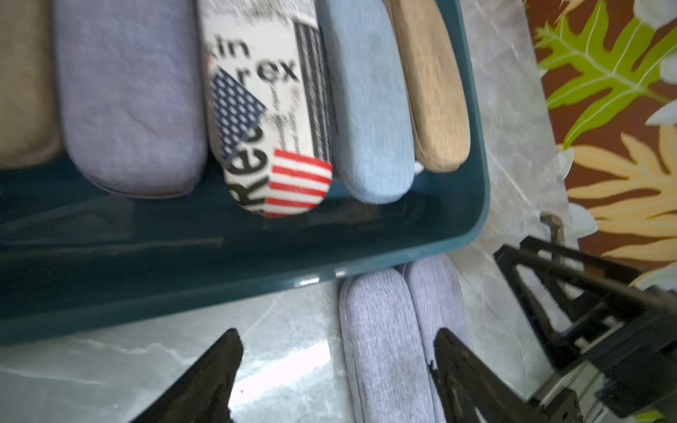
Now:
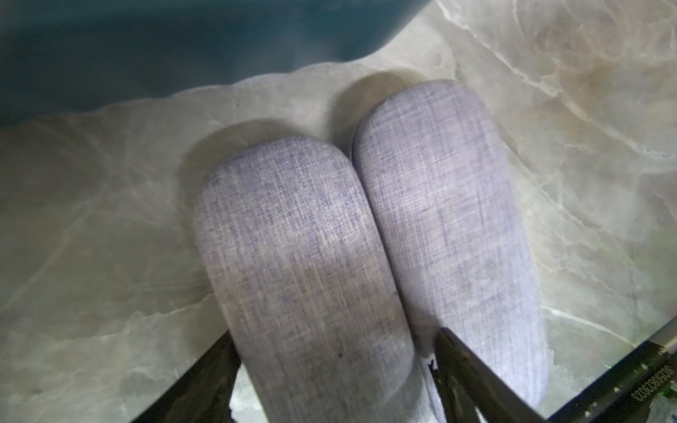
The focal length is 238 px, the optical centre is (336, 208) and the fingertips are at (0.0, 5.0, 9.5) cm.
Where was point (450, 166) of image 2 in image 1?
[443, 288]
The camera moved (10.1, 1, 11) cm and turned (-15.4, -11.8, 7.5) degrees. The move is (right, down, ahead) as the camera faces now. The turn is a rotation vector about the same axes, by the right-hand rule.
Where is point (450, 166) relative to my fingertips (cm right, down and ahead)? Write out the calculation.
Match in image 1: (443, 288)
Lens distortion: small
Corrected for the turn = (443, 288) rotated by (15.4, 11.8, -7.5) degrees = (508, 208)
Disparity in x = 508 − 450 = 58 px
Pixels from centre = 508 − 336 = 172 px
Depth = (focal length × move right − pixels from centre × move ahead) / disparity = (238 × 10.1 − 172 × 11) / 58 = (2403.8 − 1892) / 58 = 511.8 / 58 = 8.8 cm
Right of the camera = (x − centre x) × depth / focal length = (450 − 336) × 8.8 / 238 = 4.2 cm
Down from the camera = (y − centre y) × depth / focal length = (166 − 208) × 8.8 / 238 = -1.6 cm
Offset = (right, down, depth) − fingertips = (4.2, -1.6, 8.8) − (0.0, 5.0, 9.5) = (4.2, -6.6, -0.7) cm
Between the fingers? no
